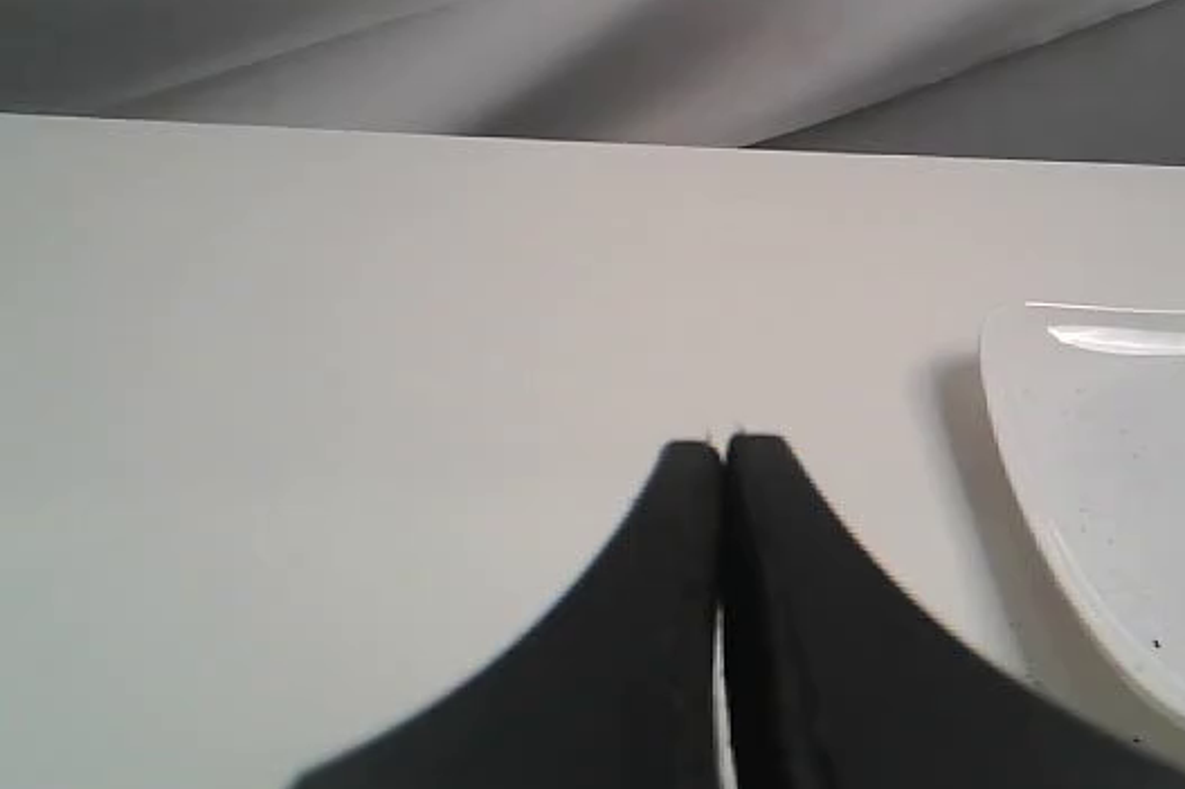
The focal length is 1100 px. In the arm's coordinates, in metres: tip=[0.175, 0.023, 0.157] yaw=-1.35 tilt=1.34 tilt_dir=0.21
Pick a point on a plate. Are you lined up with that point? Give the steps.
Plate: pixel (1080, 520)
Going straight down, the gripper lands: below the image
Gap right in the image ≈ 0.132 m
Gap up in the image ≈ 0.192 m
Image right, in the arm's axes = (cos(yaw), sin(yaw)) = (cos(-1.35), sin(-1.35)) = (0.219, -0.976)
Image up, in the arm's axes = (-sin(yaw), cos(yaw)) = (0.976, 0.219)
Move = gap right × image right + gap up × image up = 0.132 × (0.219, -0.976) + 0.192 × (0.976, 0.219) = (0.216, -0.087) m
Goal = tip + move = (0.175, 0.023) + (0.216, -0.087) = (0.391, -0.064) m
Distance to move = √(0.216² + (-0.087)²) = 0.233 m
Lined up (within 0.02 m)? 0.233 ≥ 0.02, so no
